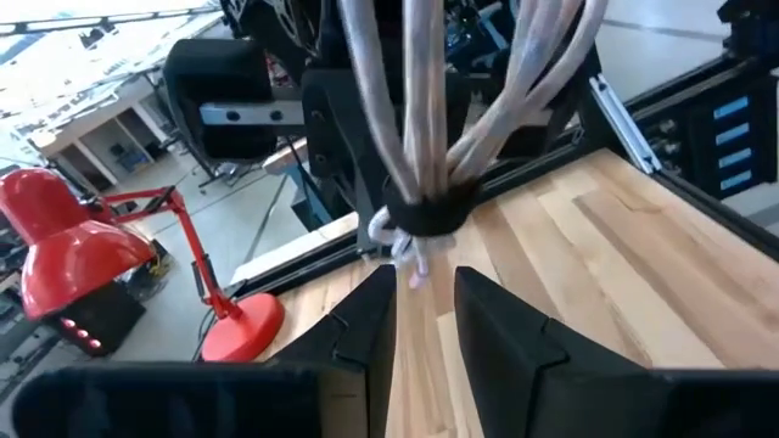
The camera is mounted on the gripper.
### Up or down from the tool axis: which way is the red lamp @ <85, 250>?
down

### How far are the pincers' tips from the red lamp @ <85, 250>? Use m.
0.42 m

